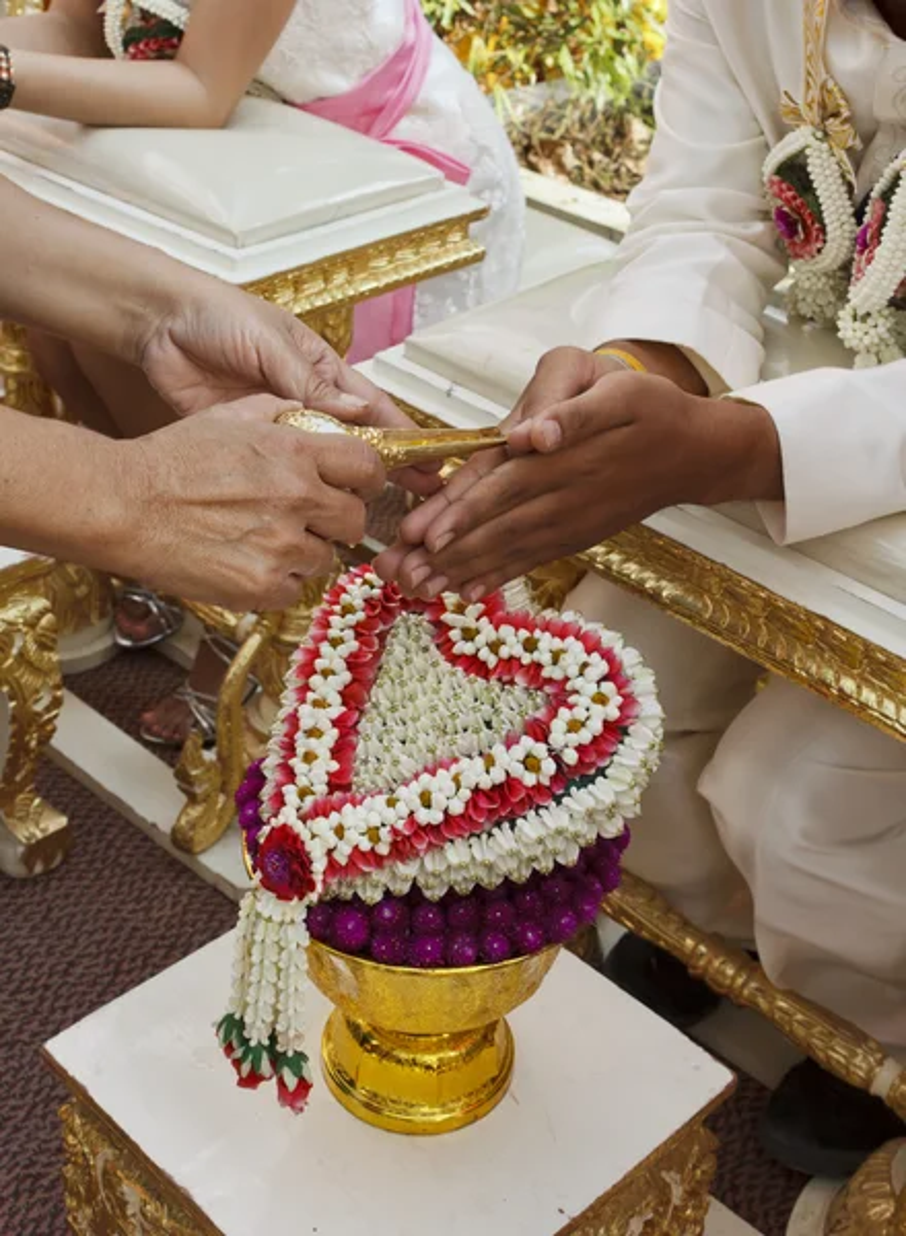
Query: From the camera's point of view, is the jasmine flower garland at (x=431, y=798) or the spot at pixel (x=785, y=656) farther away? Format: JSON
Result: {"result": "spot at pixel (x=785, y=656)"}
Query: Camera distance of the golden pedestal bowl (centimeters)? Format: JSON
Result: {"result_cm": 137}
Query: Determine the distance from the spot at pixel (x=904, y=476) to the black shoe at (x=659, y=983). Give it in centimeters. Format: JSON
Result: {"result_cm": 57}
Query: Quick one: depth of the hanging garland tassel at (x=268, y=1000) (centimeters)? Format: JSON
Result: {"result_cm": 128}
Query: Tell me if the gold conch shell is farther away than the black shoe at (x=659, y=983). Format: JSON
Result: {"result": false}
Query: The spot at pixel (x=880, y=75): less than 220cm from camera? Format: JSON
Result: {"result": true}
